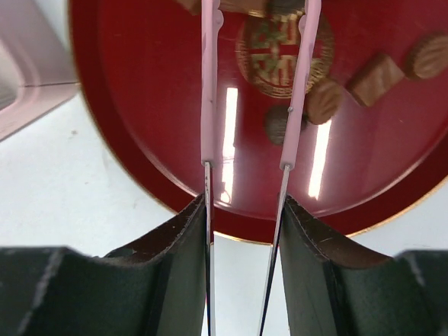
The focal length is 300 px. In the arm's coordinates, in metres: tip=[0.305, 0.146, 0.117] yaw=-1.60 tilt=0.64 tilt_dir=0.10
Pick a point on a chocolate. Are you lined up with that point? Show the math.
Chocolate: at (432, 55)
Where the gripper would land if lowered vertically: (257, 153)
Gap right in the image ~ 0.119 m
Gap up in the image ~ 0.073 m
Image right, in the arm's axes = (cos(yaw), sin(yaw)) = (cos(-1.60), sin(-1.60)) = (-0.029, -1.000)
Image up, in the arm's axes = (-sin(yaw), cos(yaw)) = (1.000, -0.029)
Move = gap right * image right + gap up * image up = 0.119 * (-0.029, -1.000) + 0.073 * (1.000, -0.029) = (0.070, -0.121) m
Goal = tip + move = (0.305, 0.146) + (0.070, -0.121) = (0.375, 0.025) m
Length of the move = sqrt(0.070**2 + (-0.121)**2) = 0.140 m
Lined up (within 0.02 m)? 0.140 >= 0.02, so no
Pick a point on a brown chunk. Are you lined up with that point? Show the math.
Brown chunk: at (382, 74)
Where the gripper would land if lowered vertically: (257, 153)
Gap right in the image ~ 0.086 m
Gap up in the image ~ 0.061 m
Image right, in the arm's axes = (cos(yaw), sin(yaw)) = (cos(-1.60), sin(-1.60)) = (-0.029, -1.000)
Image up, in the arm's axes = (-sin(yaw), cos(yaw)) = (1.000, -0.029)
Move = gap right * image right + gap up * image up = 0.086 * (-0.029, -1.000) + 0.061 * (1.000, -0.029) = (0.059, -0.088) m
Goal = tip + move = (0.305, 0.146) + (0.059, -0.088) = (0.364, 0.058) m
Length of the move = sqrt(0.059**2 + (-0.088)**2) = 0.106 m
Lined up (within 0.02 m)? 0.106 >= 0.02, so no
